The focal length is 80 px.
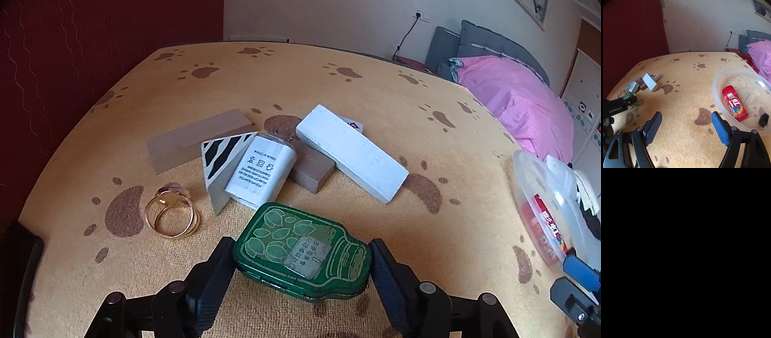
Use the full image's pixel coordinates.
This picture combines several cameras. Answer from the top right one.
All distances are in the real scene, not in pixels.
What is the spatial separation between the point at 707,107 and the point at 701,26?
162.5cm

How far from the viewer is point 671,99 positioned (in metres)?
0.211

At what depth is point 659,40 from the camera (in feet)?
3.621

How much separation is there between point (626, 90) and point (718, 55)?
19.28 inches

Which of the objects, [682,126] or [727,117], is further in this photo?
[682,126]

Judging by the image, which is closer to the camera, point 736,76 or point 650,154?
point 650,154

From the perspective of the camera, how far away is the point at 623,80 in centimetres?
37.2

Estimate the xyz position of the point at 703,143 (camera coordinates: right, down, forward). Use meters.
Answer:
(0.030, 0.107, 0.113)

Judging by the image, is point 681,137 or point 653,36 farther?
point 653,36

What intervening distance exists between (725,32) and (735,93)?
167.4 cm

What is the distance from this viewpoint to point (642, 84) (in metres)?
0.268

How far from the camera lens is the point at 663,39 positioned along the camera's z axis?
4.181 ft

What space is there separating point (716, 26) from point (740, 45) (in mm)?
644

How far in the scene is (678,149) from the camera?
10.9cm

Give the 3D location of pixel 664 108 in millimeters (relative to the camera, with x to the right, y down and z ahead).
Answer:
(-57, 61, 189)

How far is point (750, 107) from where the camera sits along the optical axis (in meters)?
0.151

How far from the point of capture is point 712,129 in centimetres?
13.3

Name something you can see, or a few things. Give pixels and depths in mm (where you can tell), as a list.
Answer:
- clear plastic bowl [769,90]
- yellow paw-print cloth [686,77]: 281 mm
- red candy tube [734,103]: 141 mm
- tin [628,95]: 210 mm
- keychain [639,102]: 215 mm
